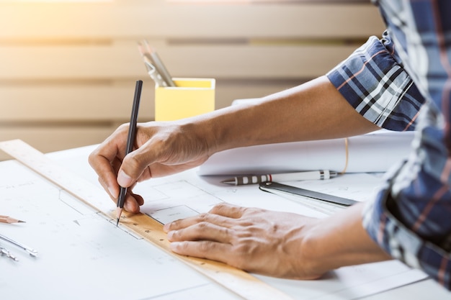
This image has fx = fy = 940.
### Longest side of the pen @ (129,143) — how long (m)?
0.18 m

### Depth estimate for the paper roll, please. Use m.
1.27 m

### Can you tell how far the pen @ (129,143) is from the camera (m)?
1.19 m

